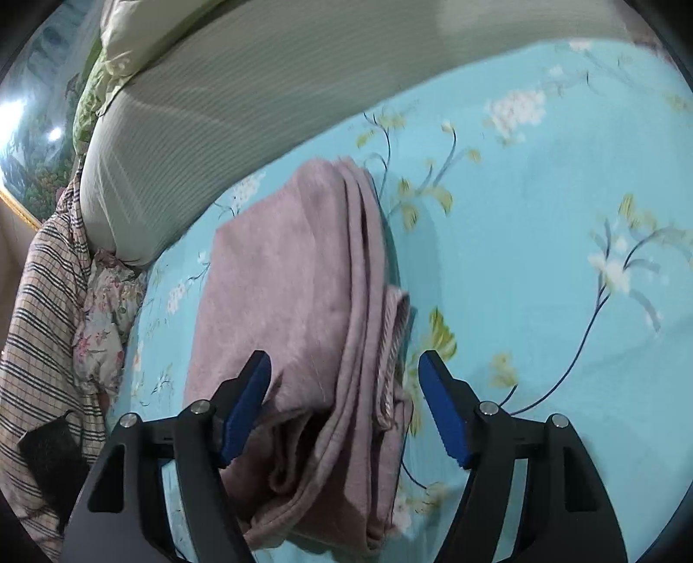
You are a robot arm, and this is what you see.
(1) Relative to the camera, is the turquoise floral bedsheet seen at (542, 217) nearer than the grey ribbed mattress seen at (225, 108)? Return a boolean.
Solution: true
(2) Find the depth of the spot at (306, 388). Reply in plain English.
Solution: The depth is 0.109 m.
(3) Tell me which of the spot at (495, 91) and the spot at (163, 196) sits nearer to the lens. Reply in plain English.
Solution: The spot at (495, 91) is nearer.
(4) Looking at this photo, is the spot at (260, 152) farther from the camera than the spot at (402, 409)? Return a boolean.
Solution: true
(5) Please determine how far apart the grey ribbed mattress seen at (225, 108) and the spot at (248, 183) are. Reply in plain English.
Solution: Somewhere around 0.137 m.
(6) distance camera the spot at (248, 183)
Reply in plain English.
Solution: I'd say 0.400 m.
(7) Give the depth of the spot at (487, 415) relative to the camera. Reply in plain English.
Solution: Maybe 0.066 m.
